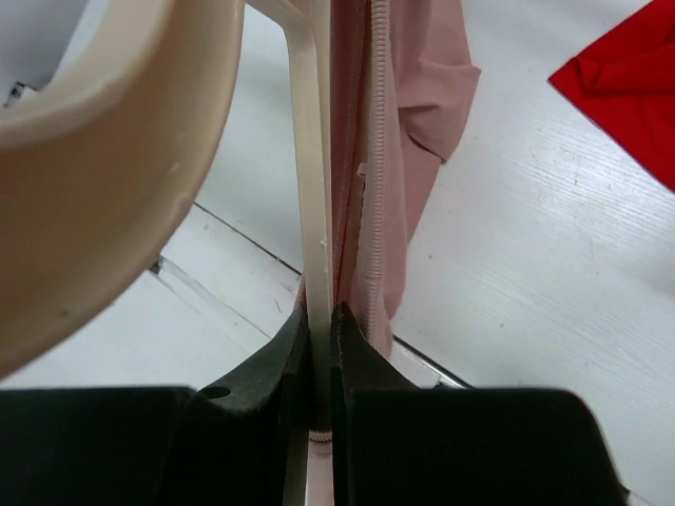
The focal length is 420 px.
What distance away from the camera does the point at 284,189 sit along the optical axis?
536mm

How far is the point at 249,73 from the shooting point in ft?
1.837

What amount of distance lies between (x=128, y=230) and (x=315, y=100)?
0.175ft

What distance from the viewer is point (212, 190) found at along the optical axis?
569mm

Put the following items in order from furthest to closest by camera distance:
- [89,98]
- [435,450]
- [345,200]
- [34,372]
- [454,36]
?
[34,372] → [454,36] → [345,200] → [89,98] → [435,450]

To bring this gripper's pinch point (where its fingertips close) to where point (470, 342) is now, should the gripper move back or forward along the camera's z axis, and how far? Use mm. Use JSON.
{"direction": "forward", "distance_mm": 308}

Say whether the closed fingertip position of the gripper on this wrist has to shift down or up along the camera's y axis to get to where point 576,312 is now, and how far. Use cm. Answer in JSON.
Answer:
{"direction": "down", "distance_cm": 3.9}

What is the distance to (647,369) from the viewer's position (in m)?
0.404

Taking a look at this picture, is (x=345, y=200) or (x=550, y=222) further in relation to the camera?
(x=550, y=222)

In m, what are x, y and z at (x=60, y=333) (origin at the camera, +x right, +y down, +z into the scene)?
(-0.048, 0.013, 0.071)

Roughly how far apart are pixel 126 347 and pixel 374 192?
59.3 cm

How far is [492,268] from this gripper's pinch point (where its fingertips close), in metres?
0.350

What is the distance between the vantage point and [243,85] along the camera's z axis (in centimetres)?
56.2

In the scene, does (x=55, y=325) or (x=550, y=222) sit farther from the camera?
(x=550, y=222)

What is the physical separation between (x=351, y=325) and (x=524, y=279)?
0.378m

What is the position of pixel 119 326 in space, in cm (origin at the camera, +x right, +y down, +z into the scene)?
(-32.4, 10.3, 60.9)

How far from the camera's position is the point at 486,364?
1.479ft

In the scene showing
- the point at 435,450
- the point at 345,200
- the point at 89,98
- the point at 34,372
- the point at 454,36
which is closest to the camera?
the point at 435,450

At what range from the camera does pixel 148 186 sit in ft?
0.269

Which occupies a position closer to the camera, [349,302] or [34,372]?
[349,302]

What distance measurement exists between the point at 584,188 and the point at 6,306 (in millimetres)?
483

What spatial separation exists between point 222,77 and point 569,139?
0.445 metres

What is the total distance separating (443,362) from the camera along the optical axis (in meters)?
0.465

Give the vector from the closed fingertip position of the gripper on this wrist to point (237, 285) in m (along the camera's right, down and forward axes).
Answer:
(-0.129, 0.019, 0.401)

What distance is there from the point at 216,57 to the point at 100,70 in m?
0.025

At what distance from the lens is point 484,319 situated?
45.4 cm

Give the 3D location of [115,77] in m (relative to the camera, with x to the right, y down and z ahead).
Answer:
(-0.038, -0.030, 0.070)
